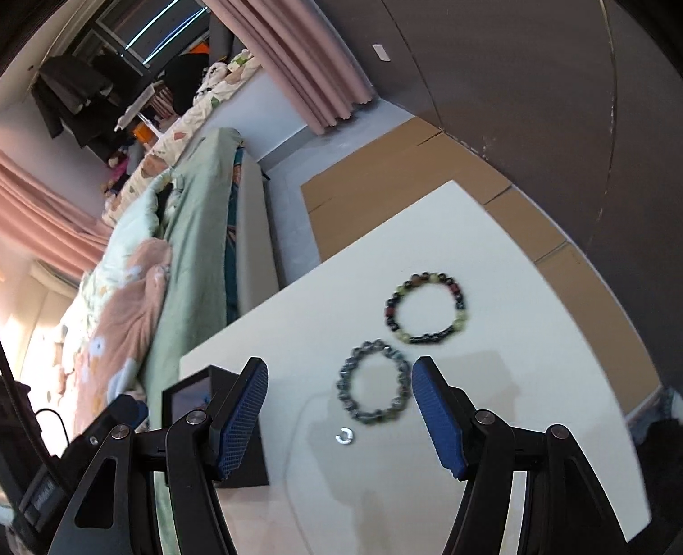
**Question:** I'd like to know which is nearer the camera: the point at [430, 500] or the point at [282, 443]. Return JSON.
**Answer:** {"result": "point at [430, 500]"}

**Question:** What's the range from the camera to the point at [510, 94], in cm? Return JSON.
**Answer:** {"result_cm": 44.8}

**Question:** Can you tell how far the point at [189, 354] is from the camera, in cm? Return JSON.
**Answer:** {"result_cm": 35.0}

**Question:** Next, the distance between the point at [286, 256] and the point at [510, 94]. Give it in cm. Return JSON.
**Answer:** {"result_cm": 93.7}

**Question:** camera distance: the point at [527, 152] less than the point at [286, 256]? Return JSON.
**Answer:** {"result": true}

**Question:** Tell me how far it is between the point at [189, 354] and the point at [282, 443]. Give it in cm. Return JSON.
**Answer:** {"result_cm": 21.8}

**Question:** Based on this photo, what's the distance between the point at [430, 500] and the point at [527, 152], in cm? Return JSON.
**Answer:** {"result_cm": 74.5}

